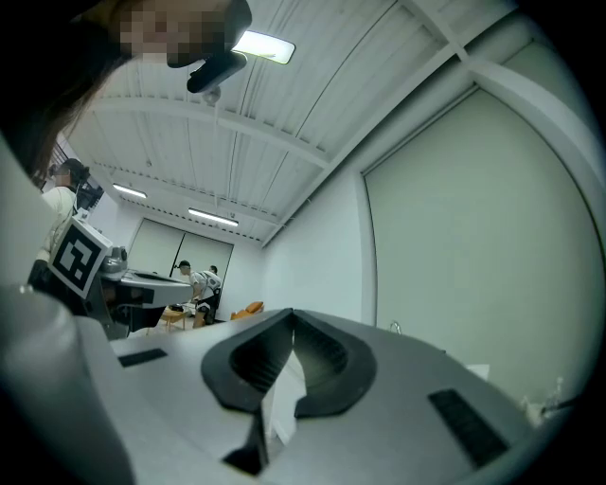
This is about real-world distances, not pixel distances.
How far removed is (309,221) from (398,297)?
5.557 feet

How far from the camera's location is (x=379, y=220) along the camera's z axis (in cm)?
121.8

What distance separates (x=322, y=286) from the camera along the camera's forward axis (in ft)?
4.80

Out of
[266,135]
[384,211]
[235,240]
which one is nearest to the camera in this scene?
[384,211]

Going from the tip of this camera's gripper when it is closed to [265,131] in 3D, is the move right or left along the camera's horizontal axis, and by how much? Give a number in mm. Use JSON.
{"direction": "left", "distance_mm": 333}

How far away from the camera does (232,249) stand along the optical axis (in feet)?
14.87

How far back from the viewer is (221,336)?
0.06 m

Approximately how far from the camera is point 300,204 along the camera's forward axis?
251.3 centimetres

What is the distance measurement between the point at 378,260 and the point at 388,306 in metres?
0.39

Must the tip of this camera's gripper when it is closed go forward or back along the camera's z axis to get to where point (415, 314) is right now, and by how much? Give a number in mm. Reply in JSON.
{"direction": "forward", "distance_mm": 591}

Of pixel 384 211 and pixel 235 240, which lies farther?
pixel 235 240

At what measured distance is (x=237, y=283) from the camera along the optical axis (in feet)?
13.76

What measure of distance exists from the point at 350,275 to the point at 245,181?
2.28 meters

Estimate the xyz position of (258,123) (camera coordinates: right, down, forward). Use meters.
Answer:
(-0.438, -1.365, 1.368)

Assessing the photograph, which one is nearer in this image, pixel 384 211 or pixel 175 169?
pixel 384 211

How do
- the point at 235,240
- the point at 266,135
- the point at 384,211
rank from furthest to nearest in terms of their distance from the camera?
1. the point at 235,240
2. the point at 266,135
3. the point at 384,211

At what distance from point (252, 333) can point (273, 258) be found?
147.88 inches

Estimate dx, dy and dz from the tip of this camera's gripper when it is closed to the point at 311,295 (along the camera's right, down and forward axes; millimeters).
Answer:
(198, 584, 1480)

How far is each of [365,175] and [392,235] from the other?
0.89 m

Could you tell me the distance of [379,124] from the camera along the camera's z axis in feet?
3.96

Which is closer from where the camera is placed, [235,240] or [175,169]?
[175,169]

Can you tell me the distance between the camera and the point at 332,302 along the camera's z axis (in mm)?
1235

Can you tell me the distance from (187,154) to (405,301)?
10.889ft

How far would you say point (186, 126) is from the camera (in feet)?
4.52

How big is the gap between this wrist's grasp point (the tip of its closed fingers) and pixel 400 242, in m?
1.20

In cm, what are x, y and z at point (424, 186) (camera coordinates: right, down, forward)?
(101.3, -42.5, 85.4)

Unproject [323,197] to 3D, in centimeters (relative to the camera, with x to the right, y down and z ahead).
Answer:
(41.3, -63.6, 205.1)
